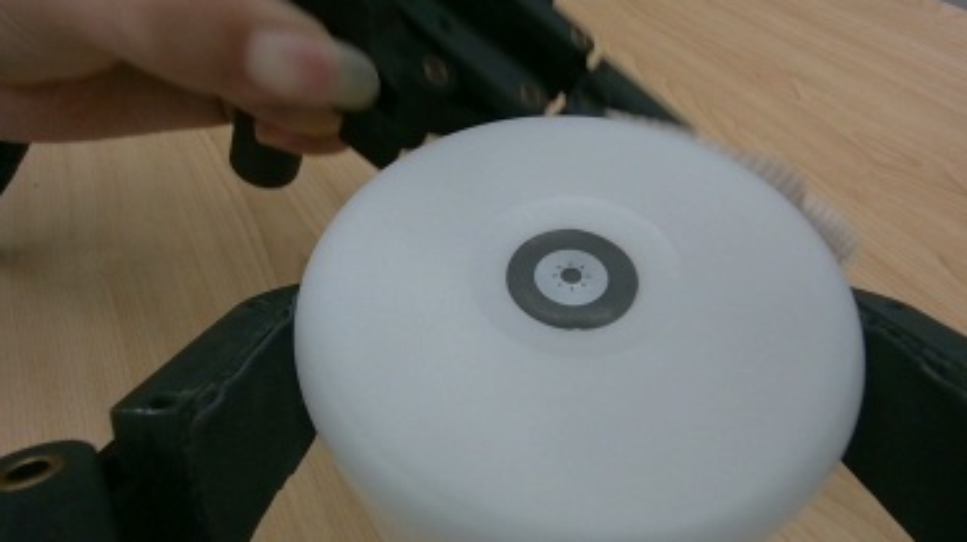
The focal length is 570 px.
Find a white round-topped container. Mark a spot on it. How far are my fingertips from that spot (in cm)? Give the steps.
Where the fingertips would meet: at (559, 306), depth ~ 11.2 cm
White round-topped container: at (579, 334), depth ~ 6.7 cm
Forward = object depth - fingertip depth = 6.7 - 11.2 = -4.5 cm
Right of the fingertips ~ -0.1 cm
Down from the fingertips ~ 0.1 cm
Straight-line distance = sqrt(forward**2 + right**2 + down**2) = sqrt((-4.5)**2 + (-0.1)**2 + 0.1**2) = 4.5 cm
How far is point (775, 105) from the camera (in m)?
0.321
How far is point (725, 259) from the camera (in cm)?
7.4
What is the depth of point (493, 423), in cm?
6.0
